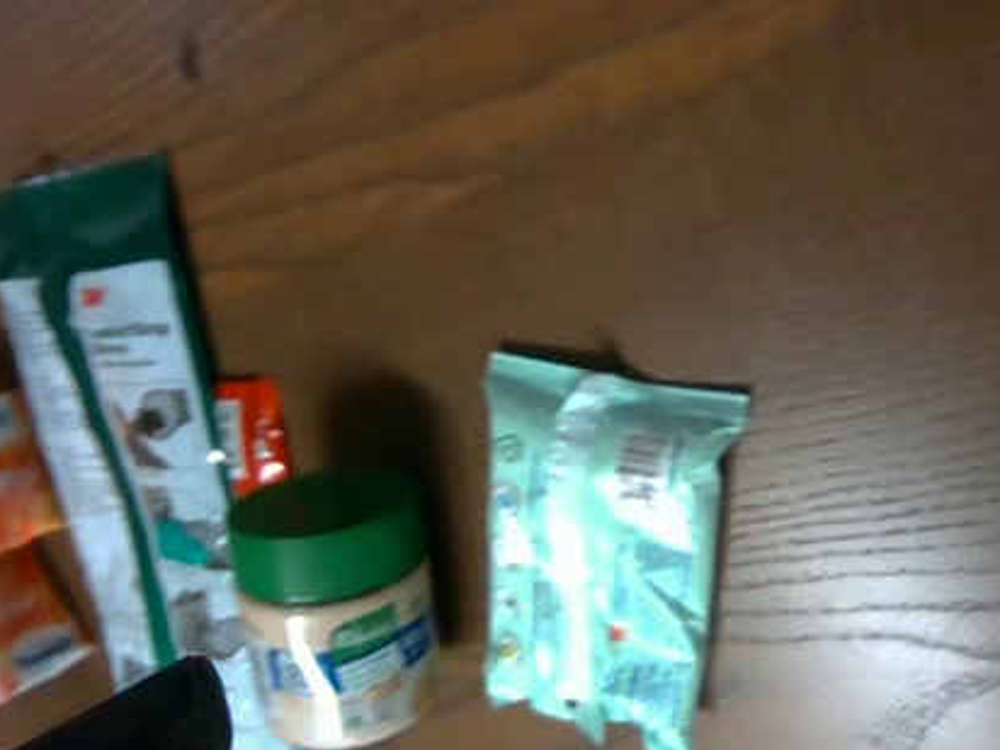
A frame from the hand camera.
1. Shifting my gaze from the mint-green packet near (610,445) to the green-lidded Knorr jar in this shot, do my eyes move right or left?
left
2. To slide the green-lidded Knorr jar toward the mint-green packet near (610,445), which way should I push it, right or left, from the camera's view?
right
